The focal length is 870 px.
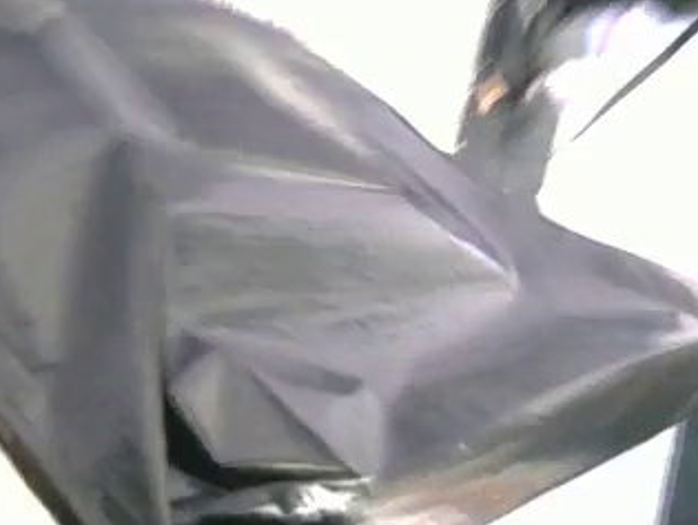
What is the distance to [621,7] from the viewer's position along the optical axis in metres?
0.57

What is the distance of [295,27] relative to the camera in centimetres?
39.3

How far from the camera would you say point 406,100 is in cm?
47.2

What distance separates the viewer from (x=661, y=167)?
2.620ft

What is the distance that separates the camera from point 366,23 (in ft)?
1.44

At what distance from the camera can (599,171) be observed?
698 mm

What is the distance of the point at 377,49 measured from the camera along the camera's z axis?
1.463 ft

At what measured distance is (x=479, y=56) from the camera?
1.761 ft

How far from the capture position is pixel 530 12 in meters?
0.57
